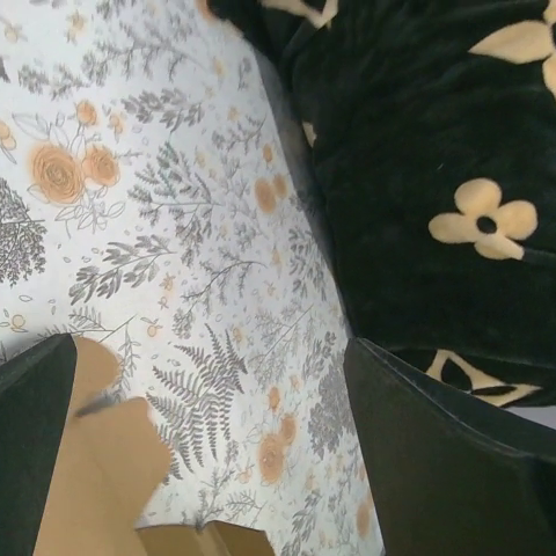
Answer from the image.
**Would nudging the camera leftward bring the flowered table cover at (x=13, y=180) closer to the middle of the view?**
yes

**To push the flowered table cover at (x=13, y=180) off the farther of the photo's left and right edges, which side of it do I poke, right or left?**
left

